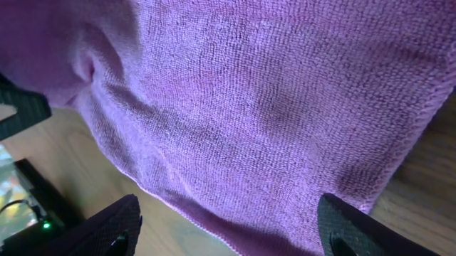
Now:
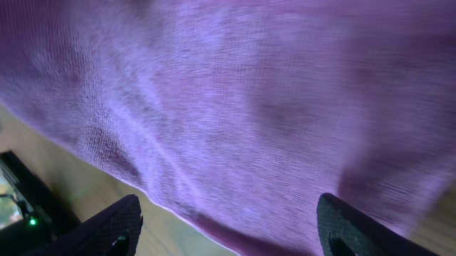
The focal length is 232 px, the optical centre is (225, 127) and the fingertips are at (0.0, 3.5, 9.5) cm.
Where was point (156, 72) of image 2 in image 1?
[146, 75]
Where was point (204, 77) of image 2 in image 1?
[190, 79]
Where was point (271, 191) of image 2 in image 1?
[249, 184]
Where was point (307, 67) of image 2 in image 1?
[281, 69]
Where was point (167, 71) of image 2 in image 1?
[156, 74]
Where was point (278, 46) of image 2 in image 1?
[254, 50]
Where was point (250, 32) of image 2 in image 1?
[228, 37]
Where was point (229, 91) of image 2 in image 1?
[212, 91]
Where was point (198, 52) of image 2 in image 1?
[184, 56]
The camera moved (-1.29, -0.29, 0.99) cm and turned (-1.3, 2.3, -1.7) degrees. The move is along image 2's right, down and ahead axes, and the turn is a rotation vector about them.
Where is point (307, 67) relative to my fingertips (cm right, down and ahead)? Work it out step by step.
Match in image 1: (281, 69)
Lens distortion: small
Corrected for the turn = (281, 69) rotated by (1.3, -2.3, 1.7) degrees = (273, 65)
Shift in x = 273 − 307 = -34 px
Pixels from centre = 273 − 225 = 48 px
Depth = (focal length × move right − pixels from centre × move ahead) ÷ shift = (232 × (-1.29) − 48 × 0.99) ÷ (-34) = (-299.28 − 47.52) ÷ (-34) = -346.8 ÷ (-34) = 10.2 cm
Right of the camera = (x − centre x) × depth ÷ focal length = (307 − 225) × 10.2 ÷ 232 = 3.6 cm
Down from the camera = (y − centre y) × depth ÷ focal length = (67 − 127) × 10.2 ÷ 232 = -2.6 cm
From the fingertips = (right, down, depth) − fingertips = (3.6, -2.6, 10.2) − (0.0, 3.5, 9.5) = (3.6, -6.1, 0.7) cm
Between the fingers? no
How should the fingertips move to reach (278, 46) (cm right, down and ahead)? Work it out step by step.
Match in image 1: (254, 50)
Lens distortion: small
Corrected for the turn = (254, 50) rotated by (1.3, -2.3, 1.7) degrees = (247, 45)
Shift in x = 247 − 278 = -31 px
Pixels from centre = 247 − 225 = 22 px
Depth = (focal length × move right − pixels from centre × move ahead) ÷ shift = (232 × (-1.29) − 22 × 0.99) ÷ (-31) = (-299.28 − 21.78) ÷ (-31) = -321.06 ÷ (-31) = 10.4 cm
Right of the camera = (x − centre x) × depth ÷ focal length = (278 − 225) × 10.4 ÷ 232 = 2.4 cm
Down from the camera = (y − centre y) × depth ÷ focal length = (46 − 127) × 10.4 ÷ 232 = -3.6 cm
From the fingertips = (right, down, depth) − fingertips = (2.4, -3.6, 10.4) − (0.0, 3.5, 9.5) = (2.4, -7.1, 0.9) cm
Between the fingers? no
